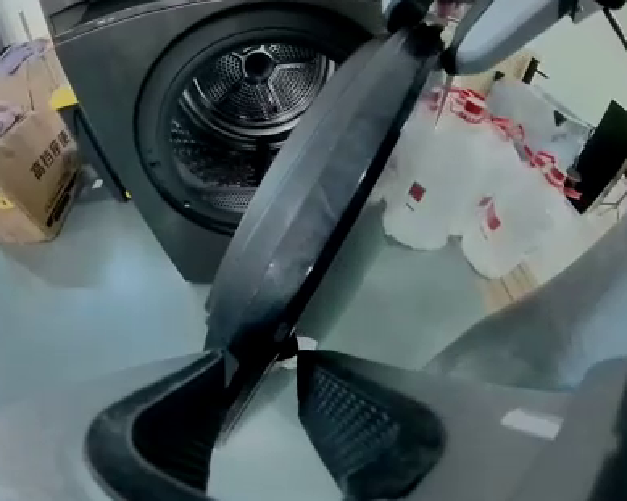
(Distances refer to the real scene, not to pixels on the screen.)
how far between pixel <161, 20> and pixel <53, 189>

111.0 cm.

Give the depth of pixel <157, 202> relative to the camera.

42.4 cm.

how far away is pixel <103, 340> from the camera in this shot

57.4 cm.

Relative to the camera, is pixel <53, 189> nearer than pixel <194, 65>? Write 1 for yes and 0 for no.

0

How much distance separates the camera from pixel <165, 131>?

31.9 cm.

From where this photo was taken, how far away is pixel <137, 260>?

75.3 cm.

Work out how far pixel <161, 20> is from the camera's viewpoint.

18.6 cm.

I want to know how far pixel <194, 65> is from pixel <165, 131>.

12.1 cm.

